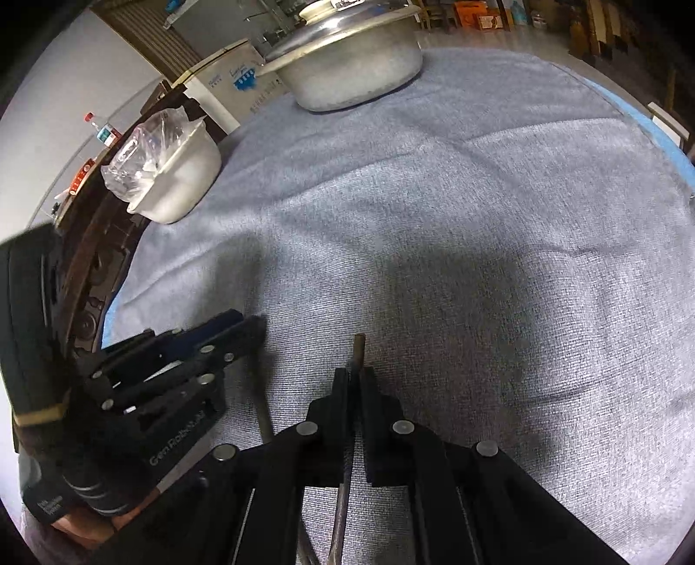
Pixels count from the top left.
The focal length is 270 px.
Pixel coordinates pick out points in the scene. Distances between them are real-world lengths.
The spot at pixel (374,253) and the spot at pixel (467,201) sit about 64 mm from each other.
The spot at pixel (491,319) and the spot at pixel (511,187) sit about 84 mm from each other.
The spot at pixel (373,461) and the spot at pixel (319,341) sit about 83 mm from each other.
Along the camera's viewing axis, the spot at pixel (296,306) is 160 mm out.
Looking through the camera, the spot at pixel (319,341) is about 144 mm away.
